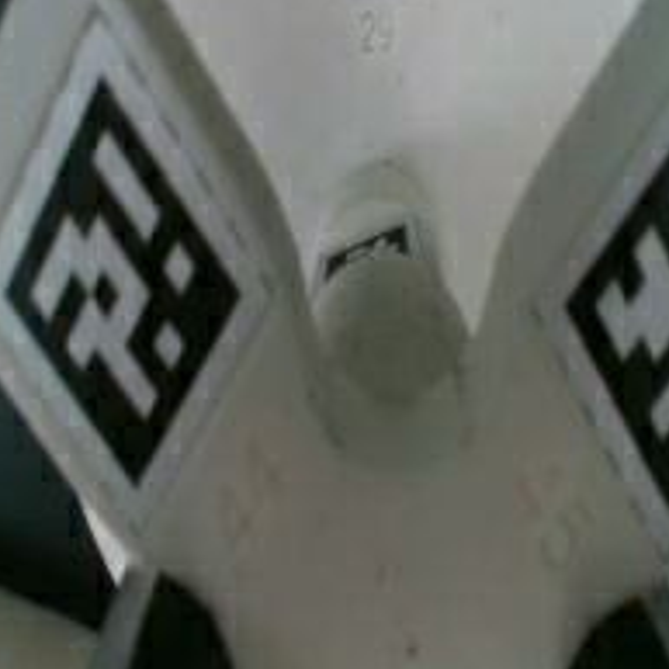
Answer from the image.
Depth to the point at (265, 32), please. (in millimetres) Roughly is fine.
143 mm
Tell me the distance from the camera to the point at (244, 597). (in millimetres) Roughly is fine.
63 mm
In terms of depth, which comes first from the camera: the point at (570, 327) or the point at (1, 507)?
The point at (570, 327)
